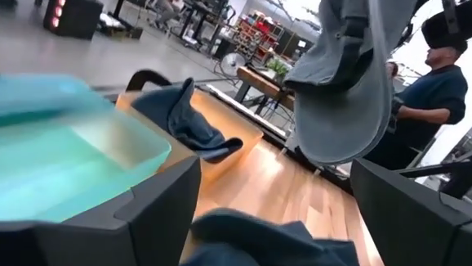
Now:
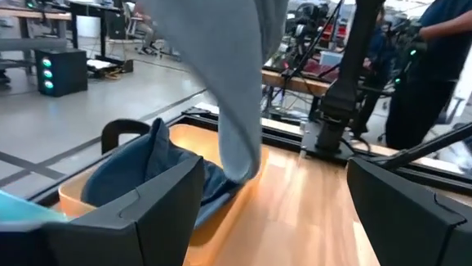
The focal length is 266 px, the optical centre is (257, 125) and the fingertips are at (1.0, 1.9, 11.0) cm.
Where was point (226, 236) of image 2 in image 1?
[219, 176]
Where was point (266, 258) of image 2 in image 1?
[242, 201]
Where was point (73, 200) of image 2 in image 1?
[126, 105]
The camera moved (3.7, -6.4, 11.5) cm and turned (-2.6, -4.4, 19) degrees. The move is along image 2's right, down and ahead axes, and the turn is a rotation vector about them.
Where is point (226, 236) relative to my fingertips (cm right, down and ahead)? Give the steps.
Match in image 1: (219, 176)
Lens distortion: small
With the camera's turn undone = (219, 176) rotated by (2.6, 4.4, -19) degrees = (256, 170)
Disparity in y = 170 - 236 = -66 px
Pixels from centre = 170 - 125 = 45 px
Depth = (focal length * move down - pixels from centre * move ahead) / disparity = (266 * (-6.4) - 45 * 11.5) / (-66) = (-1702.4 - 517.5) / (-66) = -2219.9 / (-66) = 33.6 cm
Right of the camera = (x - centre x) * depth / focal length = (226 - 257) * 33.6 / 266 = -3.9 cm
Down from the camera = (y - centre y) * depth / focal length = (236 - 125) * 33.6 / 266 = 14.0 cm
From the fingertips = (right, down, depth) - fingertips = (-3.9, 14.0, 33.6) - (1.0, 1.9, 11.0) = (-4.9, 12.1, 22.6) cm
Between the fingers? no
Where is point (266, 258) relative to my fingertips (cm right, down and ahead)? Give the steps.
Match in image 1: (242, 201)
Lens distortion: small
With the camera's turn undone = (242, 201) rotated by (2.6, 4.4, -19) degrees = (285, 186)
Disparity in y = 186 - 258 = -72 px
Pixels from centre = 186 - 125 = 61 px
Depth = (focal length * move down - pixels from centre * move ahead) / disparity = (266 * (-6.4) - 61 * 11.5) / (-72) = (-1702.4 - 701.5) / (-72) = -2403.9 / (-72) = 33.4 cm
Right of the camera ~ 1.1 cm
Down from the camera ~ 16.9 cm
From the fingertips = (right, down, depth) - fingertips = (1.1, 16.9, 33.4) - (1.0, 1.9, 11.0) = (0.1, 15.0, 22.4) cm
Between the fingers? no
